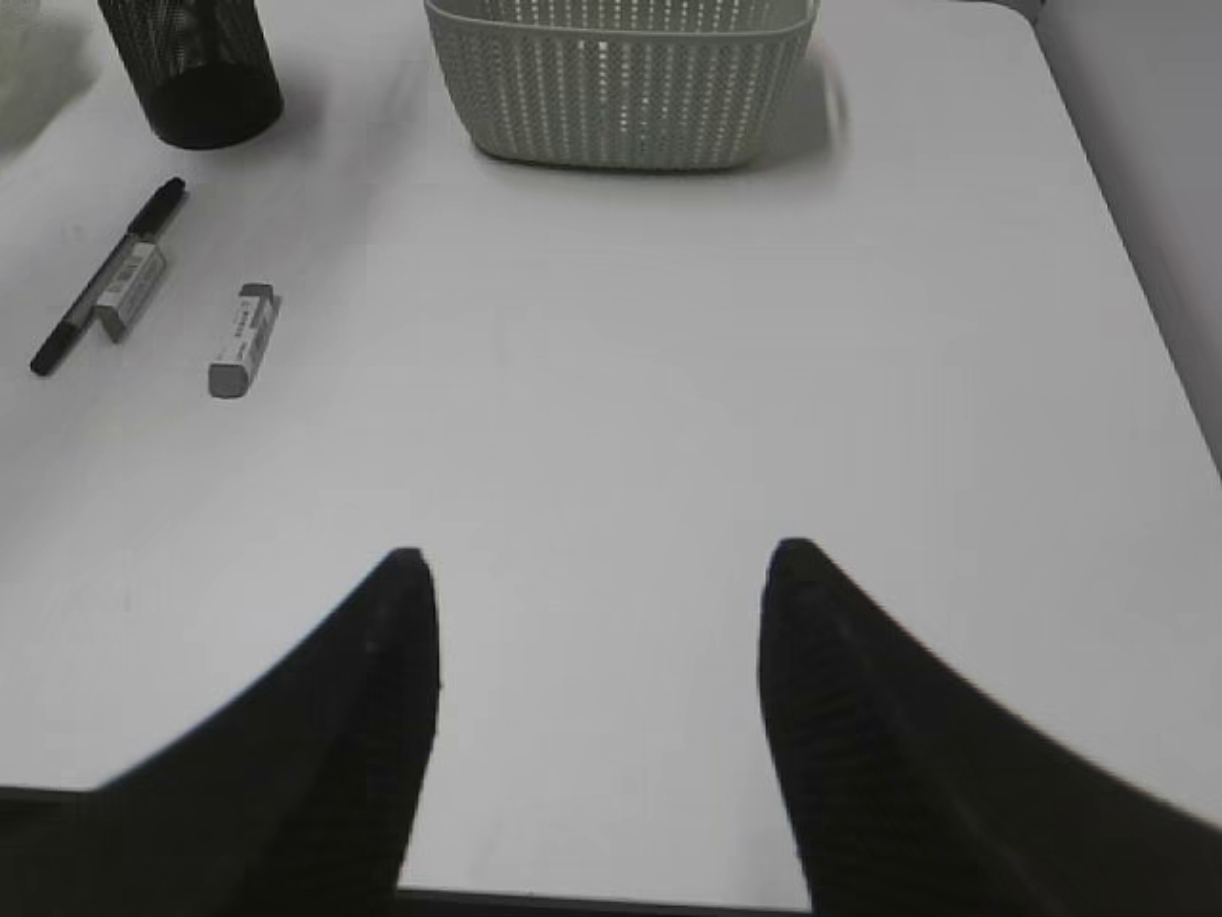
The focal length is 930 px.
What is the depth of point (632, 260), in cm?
46.8
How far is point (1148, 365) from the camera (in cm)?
43.1
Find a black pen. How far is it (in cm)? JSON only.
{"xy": [149, 220], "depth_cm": 47.2}
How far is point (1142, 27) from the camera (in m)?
0.53
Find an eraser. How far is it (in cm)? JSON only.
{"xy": [235, 367], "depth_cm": 40.2}
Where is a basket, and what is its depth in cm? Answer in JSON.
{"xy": [604, 85], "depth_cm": 45.9}
